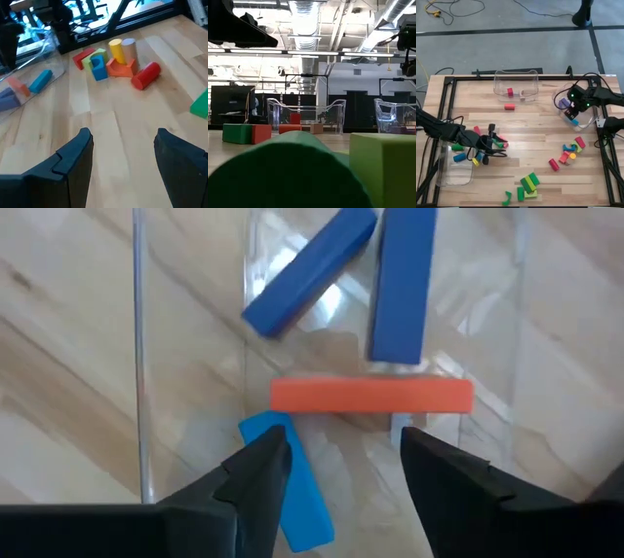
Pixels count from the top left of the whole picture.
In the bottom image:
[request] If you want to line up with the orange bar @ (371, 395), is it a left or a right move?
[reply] right
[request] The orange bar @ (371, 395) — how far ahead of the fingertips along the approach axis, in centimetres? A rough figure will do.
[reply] Estimated 3 cm.
